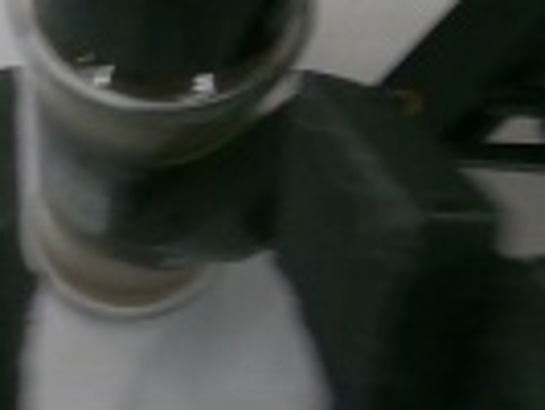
In this image, the depth of the spot at (243, 141) is roughly 130 mm.
Between the spot at (501, 387) and the spot at (481, 120), the one more in the foreground is the spot at (501, 387).
Between the spot at (460, 321) and the spot at (370, 79), the more distant from the lens is the spot at (370, 79).
